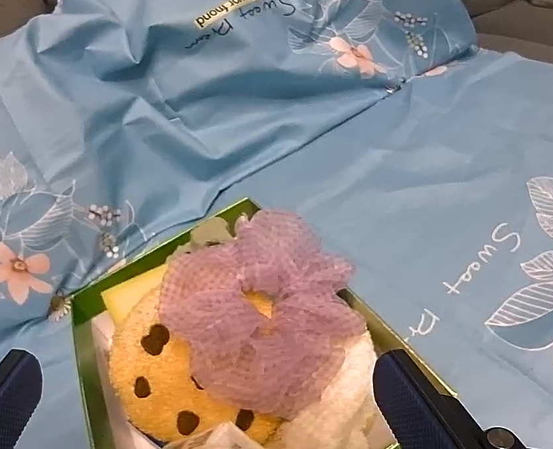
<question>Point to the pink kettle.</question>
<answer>can't see any pink kettle</answer>
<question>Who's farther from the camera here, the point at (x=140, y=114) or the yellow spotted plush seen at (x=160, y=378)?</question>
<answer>the point at (x=140, y=114)</answer>
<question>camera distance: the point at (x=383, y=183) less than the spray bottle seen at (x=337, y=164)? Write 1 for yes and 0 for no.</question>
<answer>no spray bottle visible</answer>
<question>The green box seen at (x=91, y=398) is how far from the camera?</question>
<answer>24.7 cm</answer>
